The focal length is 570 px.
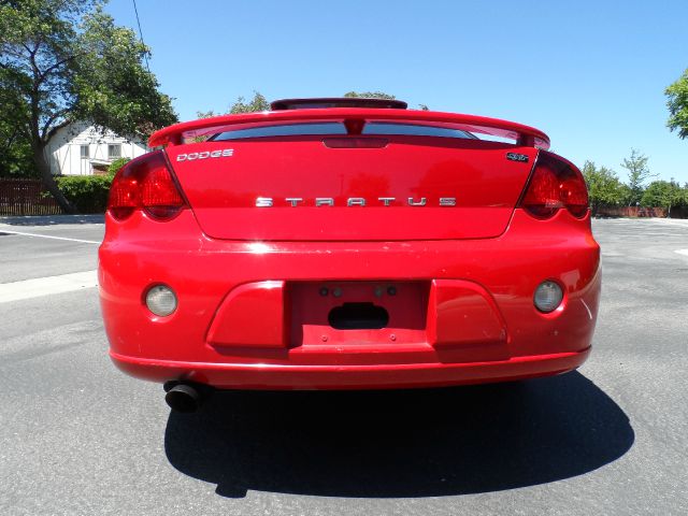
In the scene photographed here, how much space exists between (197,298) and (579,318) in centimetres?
141

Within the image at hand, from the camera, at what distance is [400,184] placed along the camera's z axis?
6.86ft

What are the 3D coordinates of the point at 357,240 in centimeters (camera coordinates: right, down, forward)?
(5, -6, 202)

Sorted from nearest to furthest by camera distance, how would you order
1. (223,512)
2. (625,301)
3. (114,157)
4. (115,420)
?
(223,512), (115,420), (625,301), (114,157)

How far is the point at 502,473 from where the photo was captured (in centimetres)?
218

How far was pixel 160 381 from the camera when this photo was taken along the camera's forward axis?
6.85 feet

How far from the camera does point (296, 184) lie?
6.79ft

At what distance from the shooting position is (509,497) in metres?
2.01

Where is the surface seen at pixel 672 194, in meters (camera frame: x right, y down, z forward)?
(37.78, -7.36, 65.81)

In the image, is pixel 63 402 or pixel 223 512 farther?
pixel 63 402

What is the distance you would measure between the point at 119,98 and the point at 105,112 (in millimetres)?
779

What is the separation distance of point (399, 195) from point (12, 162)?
4348cm

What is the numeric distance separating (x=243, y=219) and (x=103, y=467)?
3.69 ft

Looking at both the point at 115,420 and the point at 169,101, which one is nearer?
the point at 115,420

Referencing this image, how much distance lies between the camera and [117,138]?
82.7 ft

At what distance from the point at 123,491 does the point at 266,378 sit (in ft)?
2.21

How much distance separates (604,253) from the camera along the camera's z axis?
37.6ft

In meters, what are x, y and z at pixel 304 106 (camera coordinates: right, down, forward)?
(-0.21, -0.81, 3.08)

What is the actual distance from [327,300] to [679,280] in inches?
277

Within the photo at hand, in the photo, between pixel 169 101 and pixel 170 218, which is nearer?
pixel 170 218

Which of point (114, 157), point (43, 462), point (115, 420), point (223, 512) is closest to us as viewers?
point (223, 512)

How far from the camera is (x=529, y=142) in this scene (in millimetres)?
2330

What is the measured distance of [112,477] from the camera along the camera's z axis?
2.14 metres
